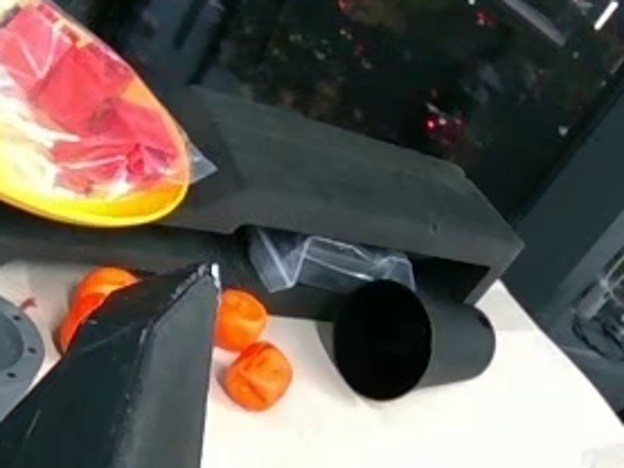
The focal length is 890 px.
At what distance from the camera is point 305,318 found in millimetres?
620

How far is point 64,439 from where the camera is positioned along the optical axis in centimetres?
6.9

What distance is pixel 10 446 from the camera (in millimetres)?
70

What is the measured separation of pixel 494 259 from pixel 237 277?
0.775 ft

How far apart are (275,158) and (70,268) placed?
0.15 metres

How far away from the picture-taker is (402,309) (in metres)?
0.60

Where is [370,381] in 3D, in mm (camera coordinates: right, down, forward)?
(39, 99, 593)

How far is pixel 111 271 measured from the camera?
0.51m

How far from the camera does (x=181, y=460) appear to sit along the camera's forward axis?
0.277ft

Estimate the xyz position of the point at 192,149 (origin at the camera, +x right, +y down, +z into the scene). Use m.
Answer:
(-0.069, -0.049, 0.519)

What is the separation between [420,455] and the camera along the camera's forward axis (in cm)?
57.7

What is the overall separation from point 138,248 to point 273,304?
108 mm

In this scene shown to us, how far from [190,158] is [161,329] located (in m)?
0.43

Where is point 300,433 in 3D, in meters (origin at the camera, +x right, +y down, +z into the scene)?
(-0.007, 0.119, 0.529)

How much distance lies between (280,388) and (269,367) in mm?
14

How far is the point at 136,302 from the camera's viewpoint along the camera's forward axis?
0.289 ft

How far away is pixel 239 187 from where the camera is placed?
531mm
